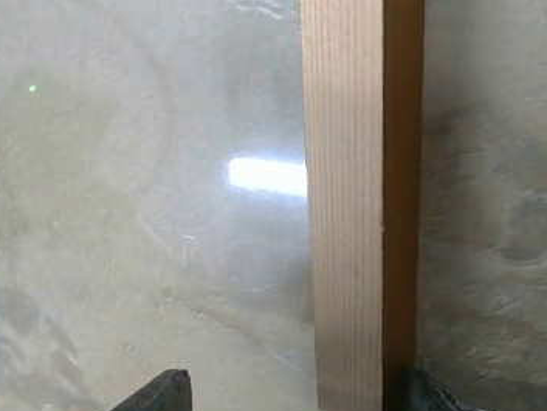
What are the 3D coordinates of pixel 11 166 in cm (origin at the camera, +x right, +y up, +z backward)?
(-7.3, 1.0, -19.3)

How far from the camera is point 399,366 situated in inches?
5.49

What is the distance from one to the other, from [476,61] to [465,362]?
0.064m

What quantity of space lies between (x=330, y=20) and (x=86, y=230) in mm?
103

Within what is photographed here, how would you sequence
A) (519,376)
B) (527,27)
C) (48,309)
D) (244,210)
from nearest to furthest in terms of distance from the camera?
(527,27)
(519,376)
(244,210)
(48,309)

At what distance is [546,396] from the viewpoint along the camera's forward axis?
0.135 meters

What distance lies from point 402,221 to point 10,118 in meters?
0.114

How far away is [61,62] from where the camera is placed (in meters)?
0.169

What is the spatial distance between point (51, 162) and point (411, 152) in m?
0.102

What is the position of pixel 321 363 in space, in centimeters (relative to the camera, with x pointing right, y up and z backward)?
(1.0, -3.4, -14.0)

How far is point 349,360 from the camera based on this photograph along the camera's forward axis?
0.444 ft

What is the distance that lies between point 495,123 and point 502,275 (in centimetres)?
3.1

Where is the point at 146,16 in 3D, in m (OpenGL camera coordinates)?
(-0.027, 0.041, -0.152)

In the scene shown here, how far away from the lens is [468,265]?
134mm

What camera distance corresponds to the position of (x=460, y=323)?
0.458 feet

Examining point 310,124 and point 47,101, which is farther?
point 47,101

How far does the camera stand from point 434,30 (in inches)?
4.79

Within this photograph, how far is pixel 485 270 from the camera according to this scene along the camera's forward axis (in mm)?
133

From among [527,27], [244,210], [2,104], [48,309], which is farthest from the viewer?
[48,309]

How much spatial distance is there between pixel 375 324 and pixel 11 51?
11.6cm

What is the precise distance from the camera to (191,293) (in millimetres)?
176

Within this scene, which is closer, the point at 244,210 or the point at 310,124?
the point at 310,124

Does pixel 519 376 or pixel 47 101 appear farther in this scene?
pixel 47 101
